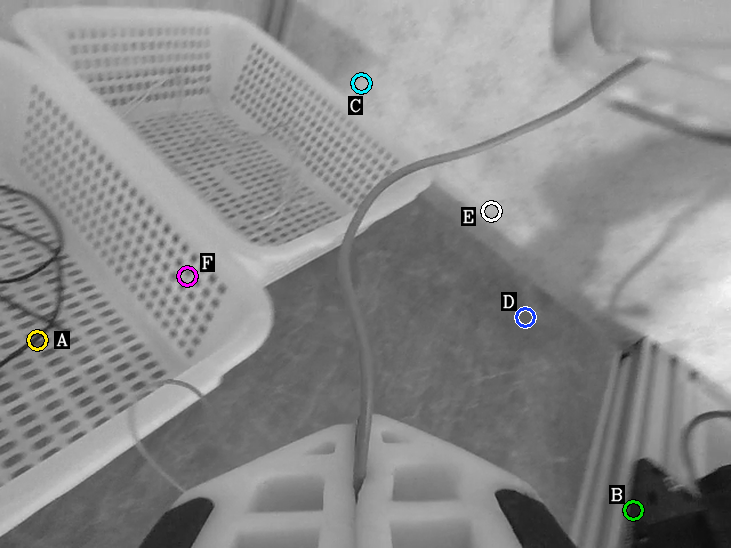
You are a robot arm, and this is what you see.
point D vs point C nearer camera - Point D.
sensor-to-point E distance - 67.2 cm.
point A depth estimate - 31.5 cm.
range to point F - 31.7 cm.
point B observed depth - 41.8 cm.
